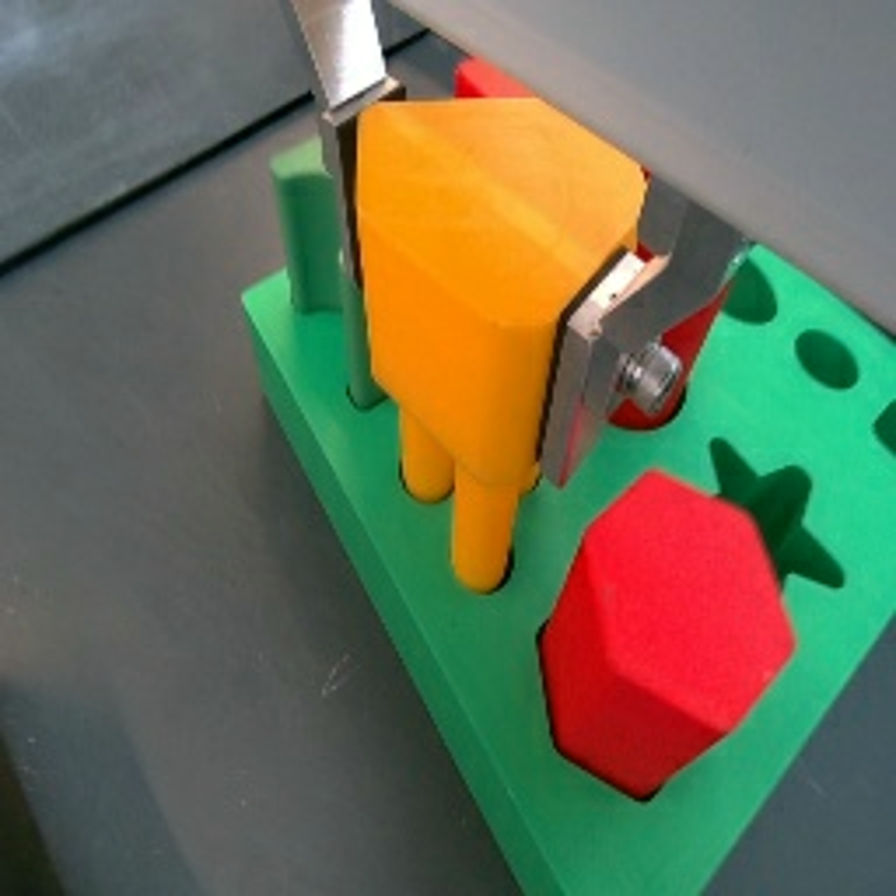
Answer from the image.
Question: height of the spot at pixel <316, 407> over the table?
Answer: 4.9 cm.

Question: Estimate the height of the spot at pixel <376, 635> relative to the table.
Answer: 0.0 cm.

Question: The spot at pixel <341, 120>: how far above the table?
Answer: 13.9 cm.

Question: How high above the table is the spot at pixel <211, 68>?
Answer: 2.8 cm.

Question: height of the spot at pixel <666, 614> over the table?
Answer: 10.1 cm.

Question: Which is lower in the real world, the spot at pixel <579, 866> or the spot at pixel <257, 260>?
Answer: The spot at pixel <257, 260>.

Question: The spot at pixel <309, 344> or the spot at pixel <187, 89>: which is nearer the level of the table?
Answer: The spot at pixel <187, 89>.

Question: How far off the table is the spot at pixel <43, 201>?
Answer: 1.6 cm.

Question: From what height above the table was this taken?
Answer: 21.7 cm.

